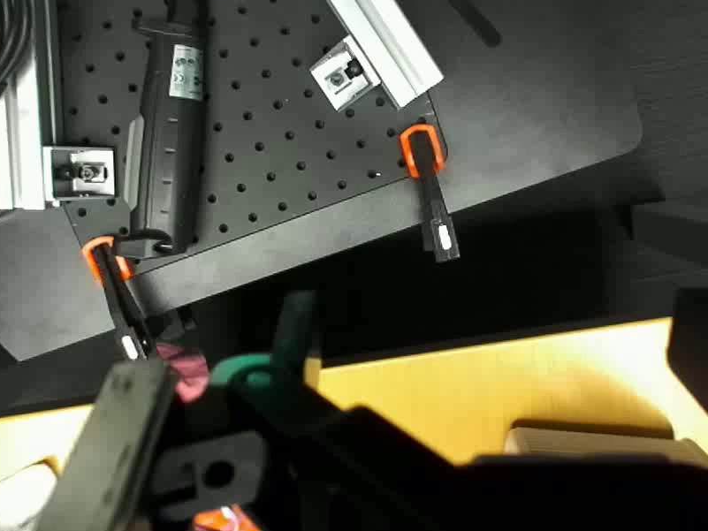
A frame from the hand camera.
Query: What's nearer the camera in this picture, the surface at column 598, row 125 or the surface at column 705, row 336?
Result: Pretty sure it's the surface at column 705, row 336.
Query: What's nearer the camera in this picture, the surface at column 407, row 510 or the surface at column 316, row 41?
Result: Pretty sure it's the surface at column 407, row 510.
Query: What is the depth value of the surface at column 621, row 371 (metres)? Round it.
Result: Roughly 0.54 m from the viewpoint.
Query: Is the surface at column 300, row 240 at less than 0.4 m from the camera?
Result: Nope
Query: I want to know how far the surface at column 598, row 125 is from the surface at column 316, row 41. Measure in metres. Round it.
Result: approx 0.23 m
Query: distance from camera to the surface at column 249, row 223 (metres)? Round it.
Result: Close to 0.51 m.
